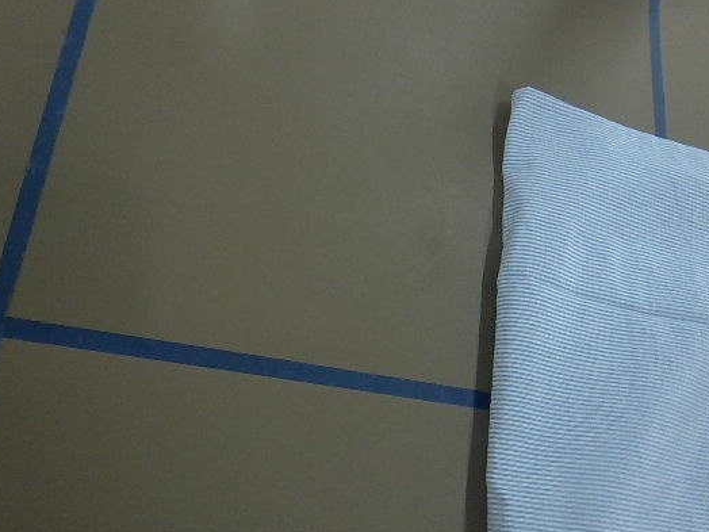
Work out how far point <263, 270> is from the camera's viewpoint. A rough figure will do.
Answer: 0.34 m.
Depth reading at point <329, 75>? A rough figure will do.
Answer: 0.38 m.
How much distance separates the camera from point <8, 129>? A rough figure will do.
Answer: 0.31 m.
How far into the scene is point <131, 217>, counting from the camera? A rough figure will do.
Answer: 0.32 m.
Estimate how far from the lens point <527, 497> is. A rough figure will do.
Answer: 0.34 m.
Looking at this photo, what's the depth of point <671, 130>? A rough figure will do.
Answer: 0.47 m.
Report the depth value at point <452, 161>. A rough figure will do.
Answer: 0.40 m.
